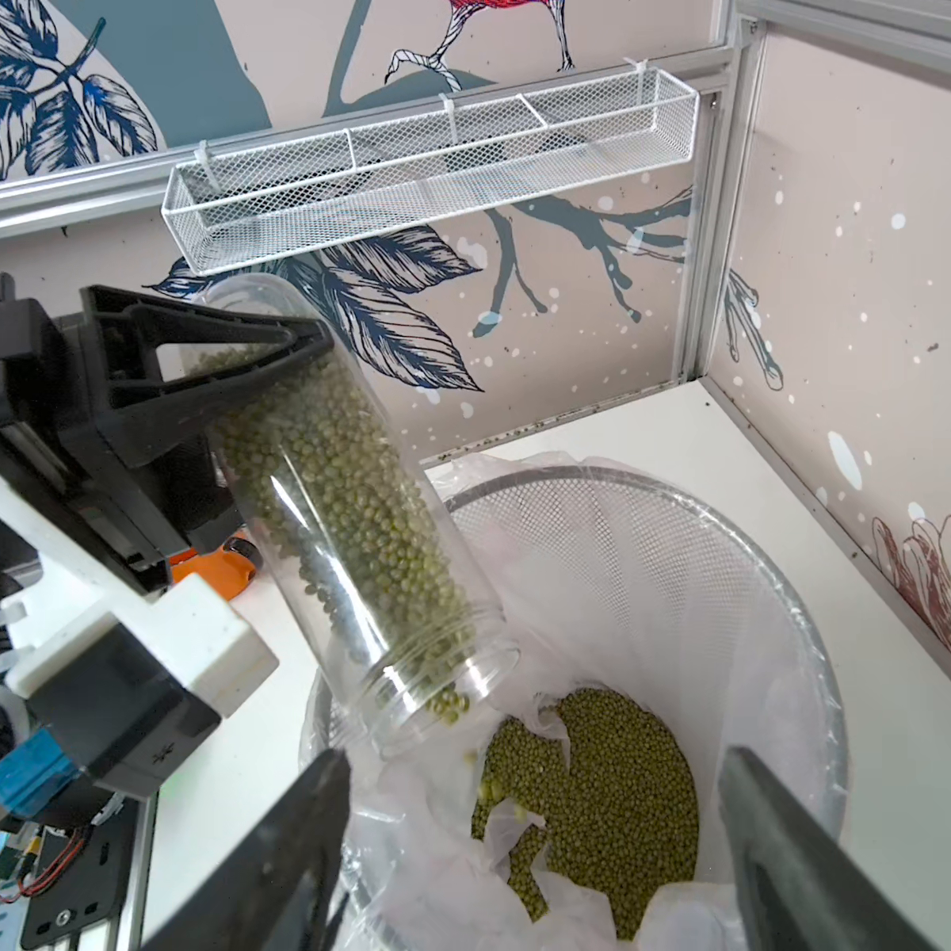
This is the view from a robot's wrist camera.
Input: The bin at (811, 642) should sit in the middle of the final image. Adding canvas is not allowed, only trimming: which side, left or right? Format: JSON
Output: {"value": "left"}
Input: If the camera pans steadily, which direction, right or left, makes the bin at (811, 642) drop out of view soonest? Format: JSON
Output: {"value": "left"}
